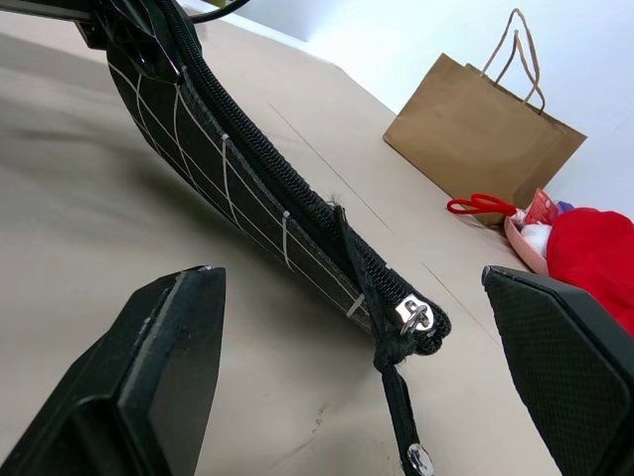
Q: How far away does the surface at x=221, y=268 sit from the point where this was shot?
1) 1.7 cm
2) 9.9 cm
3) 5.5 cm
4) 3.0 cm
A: 2)
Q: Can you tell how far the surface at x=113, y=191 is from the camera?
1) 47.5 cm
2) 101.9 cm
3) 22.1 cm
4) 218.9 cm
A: 3)
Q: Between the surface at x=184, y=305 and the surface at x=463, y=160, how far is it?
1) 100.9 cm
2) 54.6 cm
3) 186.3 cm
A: 2)
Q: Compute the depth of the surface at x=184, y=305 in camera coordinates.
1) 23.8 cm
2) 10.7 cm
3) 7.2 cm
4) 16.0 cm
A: 3)
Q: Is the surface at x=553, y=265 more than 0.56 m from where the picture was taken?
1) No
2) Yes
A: 1)
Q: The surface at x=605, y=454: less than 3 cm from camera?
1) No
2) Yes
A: 1)
